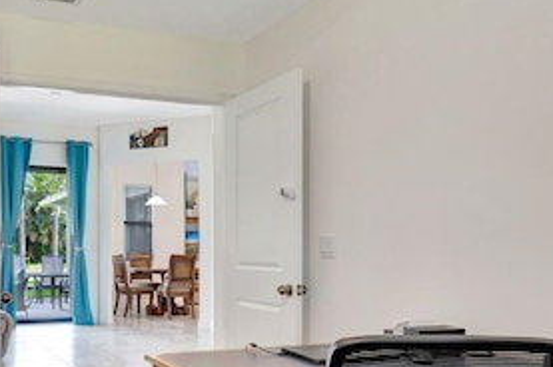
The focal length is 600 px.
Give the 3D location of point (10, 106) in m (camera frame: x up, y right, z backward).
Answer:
(0.97, -3.30, -7.20)

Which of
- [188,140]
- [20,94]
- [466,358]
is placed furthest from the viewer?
[188,140]

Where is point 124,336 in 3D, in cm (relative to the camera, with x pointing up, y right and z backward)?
(-193, -192, -730)

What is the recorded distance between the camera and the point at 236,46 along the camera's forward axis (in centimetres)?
405

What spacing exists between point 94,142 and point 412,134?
6686 millimetres

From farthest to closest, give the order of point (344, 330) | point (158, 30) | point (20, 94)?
point (20, 94) > point (158, 30) > point (344, 330)

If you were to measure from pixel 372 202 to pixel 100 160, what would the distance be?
6.40 meters

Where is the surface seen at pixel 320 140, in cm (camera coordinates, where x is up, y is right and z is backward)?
(21, 21, -332)

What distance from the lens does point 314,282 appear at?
328cm

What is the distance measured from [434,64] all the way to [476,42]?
0.65ft

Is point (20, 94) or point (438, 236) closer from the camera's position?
point (438, 236)

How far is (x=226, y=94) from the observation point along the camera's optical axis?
398cm

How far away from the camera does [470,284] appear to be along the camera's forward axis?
2.48 metres

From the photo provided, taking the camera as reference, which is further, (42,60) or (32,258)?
(32,258)

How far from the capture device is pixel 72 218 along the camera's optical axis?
27.4 feet

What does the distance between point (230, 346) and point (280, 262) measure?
761 mm

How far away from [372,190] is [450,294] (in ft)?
2.10

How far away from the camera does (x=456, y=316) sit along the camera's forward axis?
2521 millimetres

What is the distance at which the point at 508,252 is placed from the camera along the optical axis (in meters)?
2.37

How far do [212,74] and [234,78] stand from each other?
0.16 meters

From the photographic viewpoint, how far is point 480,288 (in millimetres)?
2448

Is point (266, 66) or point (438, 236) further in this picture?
point (266, 66)

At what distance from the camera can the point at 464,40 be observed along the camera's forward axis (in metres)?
2.61
